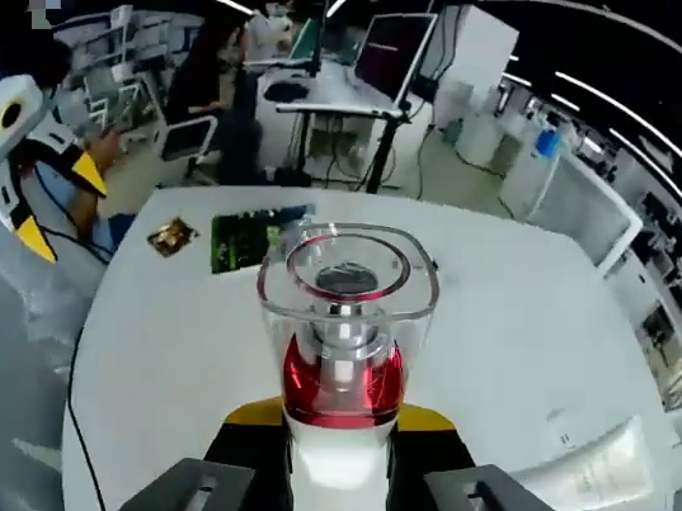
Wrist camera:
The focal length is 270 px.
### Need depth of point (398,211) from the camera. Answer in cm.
46.4 centimetres

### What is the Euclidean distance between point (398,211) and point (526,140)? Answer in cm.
282.6 centimetres

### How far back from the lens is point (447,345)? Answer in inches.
11.2 inches

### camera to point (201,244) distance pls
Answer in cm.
32.5 centimetres

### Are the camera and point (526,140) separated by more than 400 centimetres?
no

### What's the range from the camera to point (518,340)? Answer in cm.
30.8 centimetres

